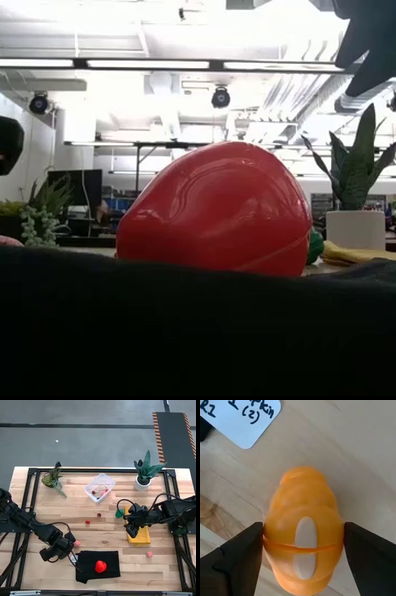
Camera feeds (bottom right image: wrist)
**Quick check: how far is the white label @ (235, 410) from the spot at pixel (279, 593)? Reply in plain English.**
The actual distance between the white label @ (235, 410) and the spot at pixel (279, 593) is close to 5 inches.

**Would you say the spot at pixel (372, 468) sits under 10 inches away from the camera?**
yep

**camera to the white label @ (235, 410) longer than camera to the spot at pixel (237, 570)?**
yep

